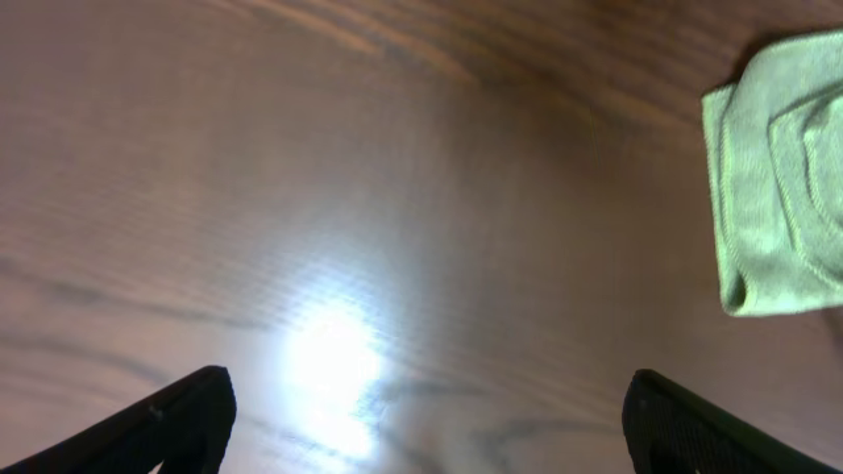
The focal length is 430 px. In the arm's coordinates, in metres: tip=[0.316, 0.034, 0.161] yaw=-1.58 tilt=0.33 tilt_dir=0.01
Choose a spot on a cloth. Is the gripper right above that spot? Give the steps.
Cloth: pixel (777, 184)
Spot straight below the gripper: (424, 257)
Error right in the picture ≈ 0.204 m
Error up in the picture ≈ 0.046 m
Picture right, in the arm's axes = (cos(yaw), sin(yaw)) = (cos(-1.58), sin(-1.58)) = (-0.009, -1.000)
Picture up, in the arm's axes = (-sin(yaw), cos(yaw)) = (1.000, -0.009)
Move = error right · picture right + error up · picture up = 0.204 · (-0.009, -1.000) + 0.046 · (1.000, -0.009) = (0.044, -0.204) m
New position = tip + move = (0.316, 0.034) + (0.044, -0.204) = (0.360, -0.170) m
Length of the move = √(0.044² + (-0.204)²) = 0.209 m
Lined up (within 0.02 m)? 0.209 ≥ 0.02, so no
